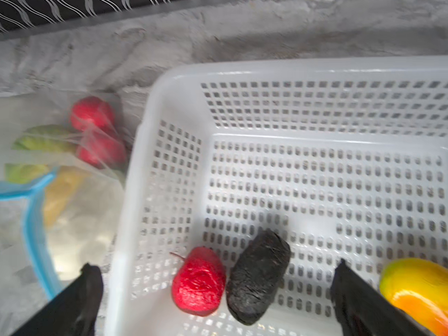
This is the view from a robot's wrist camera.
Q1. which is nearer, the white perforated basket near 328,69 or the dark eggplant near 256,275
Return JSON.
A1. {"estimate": "white perforated basket"}

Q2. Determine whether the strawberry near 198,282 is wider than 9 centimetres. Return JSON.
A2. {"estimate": false}

